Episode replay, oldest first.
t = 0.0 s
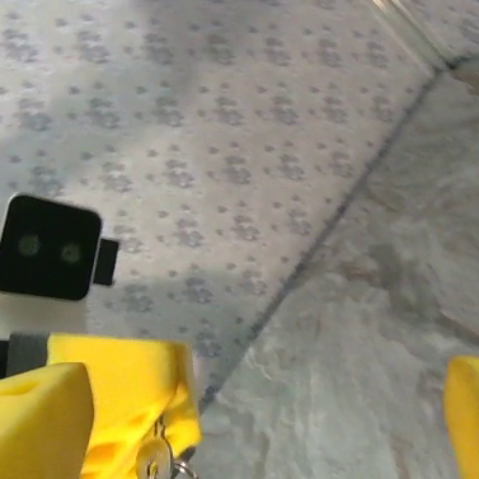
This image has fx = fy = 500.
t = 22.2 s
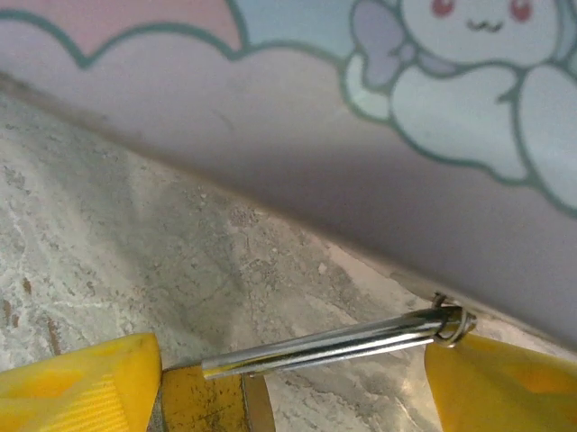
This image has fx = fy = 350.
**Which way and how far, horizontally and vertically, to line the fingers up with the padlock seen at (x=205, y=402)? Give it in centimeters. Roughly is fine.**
The in-plane displacement between the gripper axis and the padlock seen at (x=205, y=402) amounts to 2 centimeters to the left and 1 centimeter down.

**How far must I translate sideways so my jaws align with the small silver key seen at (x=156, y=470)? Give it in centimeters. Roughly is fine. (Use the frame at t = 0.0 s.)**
The side offset from the fingertips to the small silver key seen at (x=156, y=470) works out to 3 centimeters to the left.

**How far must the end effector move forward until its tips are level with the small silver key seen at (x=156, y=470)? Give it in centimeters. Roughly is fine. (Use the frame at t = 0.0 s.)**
The remaining forward travel before the fingers are even with the small silver key seen at (x=156, y=470) is 3 centimeters.

